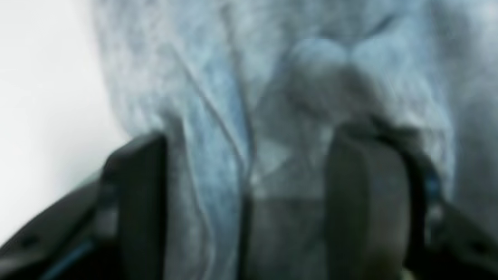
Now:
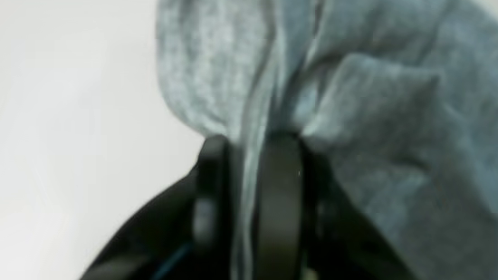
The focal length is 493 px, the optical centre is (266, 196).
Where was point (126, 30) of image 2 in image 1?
out of view
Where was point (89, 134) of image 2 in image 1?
out of view
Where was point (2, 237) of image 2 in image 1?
out of view
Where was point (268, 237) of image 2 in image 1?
moved
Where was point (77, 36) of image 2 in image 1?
out of view
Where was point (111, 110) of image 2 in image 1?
out of view
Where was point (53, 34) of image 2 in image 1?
out of view
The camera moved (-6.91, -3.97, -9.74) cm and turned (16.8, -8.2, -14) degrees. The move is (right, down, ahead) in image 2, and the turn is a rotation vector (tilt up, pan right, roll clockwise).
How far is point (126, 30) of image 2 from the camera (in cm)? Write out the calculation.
Match in image 1: out of view, so can't triangulate
Depth ≈ 18.8 cm
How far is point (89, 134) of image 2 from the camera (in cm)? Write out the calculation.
Match in image 1: out of view, so can't triangulate
Depth ≈ 18.6 cm
